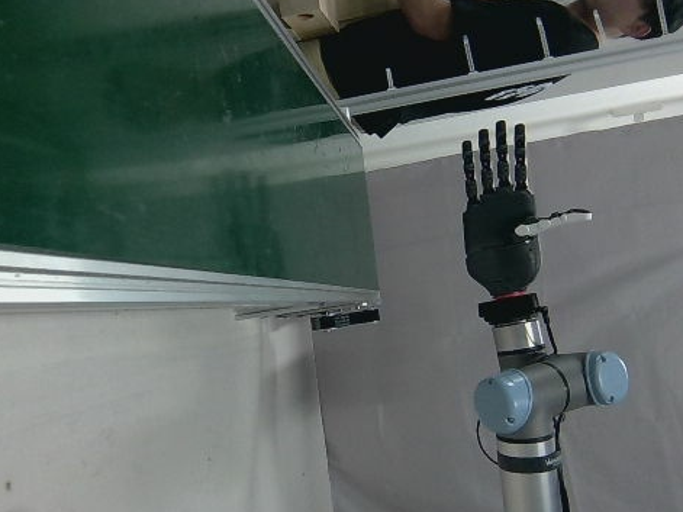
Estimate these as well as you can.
Which one is more in the foreground, the person near (550, 15) or the surface at (525, 196)?
=> The surface at (525, 196) sits closer.
Which one is more in the foreground, the surface at (531, 434) or the surface at (453, 86)?
=> The surface at (531, 434) sits closer.
Which one is more in the foreground, the surface at (609, 319) or the surface at (309, 106)?
=> The surface at (309, 106) sits closer.
